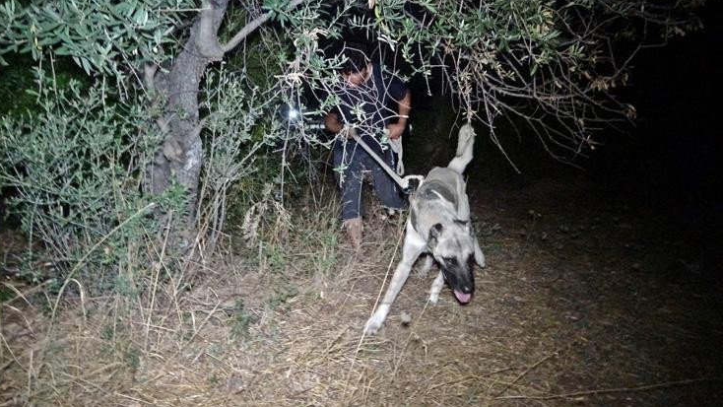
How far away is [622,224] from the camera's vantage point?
8008 millimetres

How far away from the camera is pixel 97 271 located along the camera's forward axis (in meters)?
4.07

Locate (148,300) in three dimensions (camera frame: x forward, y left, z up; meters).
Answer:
(3.90, 1.56, -0.70)

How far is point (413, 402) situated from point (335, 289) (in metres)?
1.59

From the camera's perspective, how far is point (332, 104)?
3954 mm

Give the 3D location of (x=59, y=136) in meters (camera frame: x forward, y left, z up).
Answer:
(3.81, 2.15, 0.48)

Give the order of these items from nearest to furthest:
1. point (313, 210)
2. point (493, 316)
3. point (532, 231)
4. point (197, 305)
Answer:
point (197, 305) → point (493, 316) → point (313, 210) → point (532, 231)

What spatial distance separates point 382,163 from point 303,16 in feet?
5.64

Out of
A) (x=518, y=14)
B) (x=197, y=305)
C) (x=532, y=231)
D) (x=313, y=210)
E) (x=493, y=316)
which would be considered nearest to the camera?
(x=518, y=14)

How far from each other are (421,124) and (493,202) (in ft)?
9.38

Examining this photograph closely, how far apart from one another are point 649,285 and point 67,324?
5.75 meters

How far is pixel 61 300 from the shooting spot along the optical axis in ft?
13.4

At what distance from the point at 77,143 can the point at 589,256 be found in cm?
581

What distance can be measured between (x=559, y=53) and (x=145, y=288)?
3455mm

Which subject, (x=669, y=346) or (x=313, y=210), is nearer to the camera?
(x=669, y=346)

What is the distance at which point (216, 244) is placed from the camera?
16.8 feet

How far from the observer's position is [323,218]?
5.65 metres

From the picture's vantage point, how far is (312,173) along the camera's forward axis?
6.24m

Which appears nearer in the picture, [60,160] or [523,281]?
[60,160]

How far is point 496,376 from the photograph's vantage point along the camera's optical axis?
4.15m

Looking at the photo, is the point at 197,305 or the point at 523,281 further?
the point at 523,281

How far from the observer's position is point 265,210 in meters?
5.42

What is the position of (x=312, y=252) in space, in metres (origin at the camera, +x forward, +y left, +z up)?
(5.40, 0.49, -0.50)
